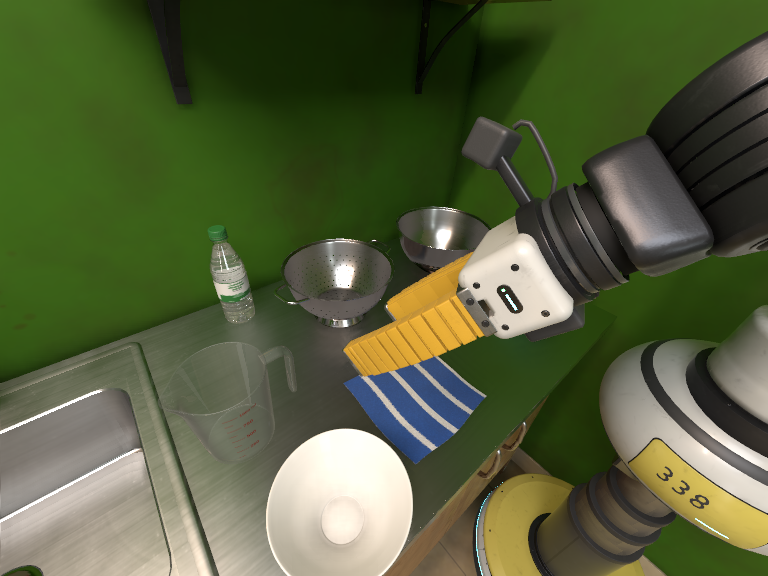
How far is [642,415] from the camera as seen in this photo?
0.50 m

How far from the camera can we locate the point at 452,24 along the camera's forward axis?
81.7 cm

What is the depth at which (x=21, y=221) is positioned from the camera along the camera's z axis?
49.0 cm

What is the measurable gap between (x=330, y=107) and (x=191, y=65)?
0.899 ft

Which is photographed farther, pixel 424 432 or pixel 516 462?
pixel 516 462

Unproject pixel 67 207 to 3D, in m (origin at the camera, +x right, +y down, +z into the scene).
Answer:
(-0.507, -0.129, 0.516)

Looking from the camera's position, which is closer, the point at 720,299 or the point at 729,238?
the point at 729,238

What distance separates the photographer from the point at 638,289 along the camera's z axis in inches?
32.06

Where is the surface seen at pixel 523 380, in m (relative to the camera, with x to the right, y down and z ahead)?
(0.271, 0.180, 0.627)

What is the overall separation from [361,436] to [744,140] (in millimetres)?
449

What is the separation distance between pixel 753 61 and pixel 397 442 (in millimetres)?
528

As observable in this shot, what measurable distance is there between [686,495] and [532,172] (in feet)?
2.53

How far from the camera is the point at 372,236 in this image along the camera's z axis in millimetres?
1004

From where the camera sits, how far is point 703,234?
13.8cm

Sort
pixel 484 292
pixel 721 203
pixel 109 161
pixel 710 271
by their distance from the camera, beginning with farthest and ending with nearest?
pixel 710 271 → pixel 109 161 → pixel 484 292 → pixel 721 203

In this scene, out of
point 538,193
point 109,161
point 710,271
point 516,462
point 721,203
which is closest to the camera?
point 721,203

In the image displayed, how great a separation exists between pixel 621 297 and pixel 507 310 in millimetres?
869

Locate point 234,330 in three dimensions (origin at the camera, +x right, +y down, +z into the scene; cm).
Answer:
(-32.2, 9.1, 69.4)

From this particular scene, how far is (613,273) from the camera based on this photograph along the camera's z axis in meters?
0.16

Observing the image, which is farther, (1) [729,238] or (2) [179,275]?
(2) [179,275]

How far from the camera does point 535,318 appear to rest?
178 millimetres

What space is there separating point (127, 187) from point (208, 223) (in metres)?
0.14

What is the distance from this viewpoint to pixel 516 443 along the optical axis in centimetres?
69.7
